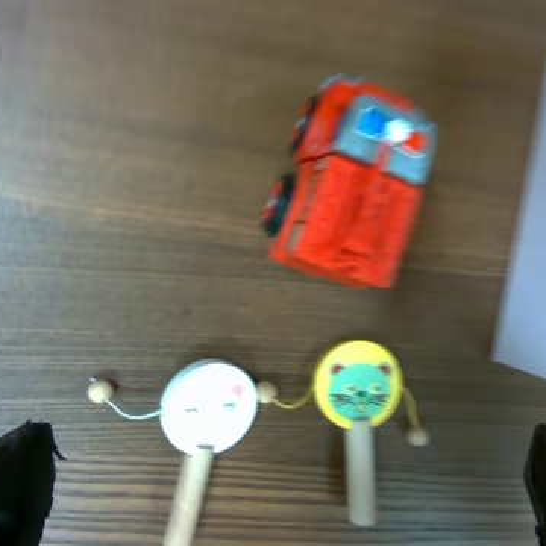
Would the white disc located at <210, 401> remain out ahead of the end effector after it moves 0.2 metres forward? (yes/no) no
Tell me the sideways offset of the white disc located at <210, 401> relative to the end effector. 0.041 metres left
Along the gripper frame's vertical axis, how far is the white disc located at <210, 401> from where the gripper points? 0.094 metres down
